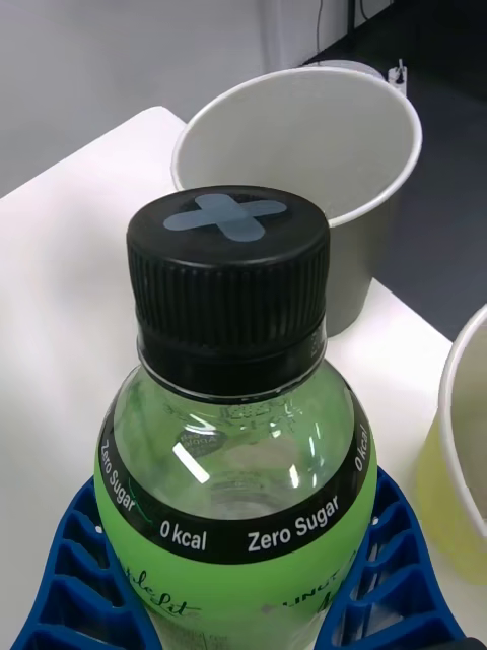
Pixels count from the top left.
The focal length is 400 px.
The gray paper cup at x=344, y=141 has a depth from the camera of 41.0cm.
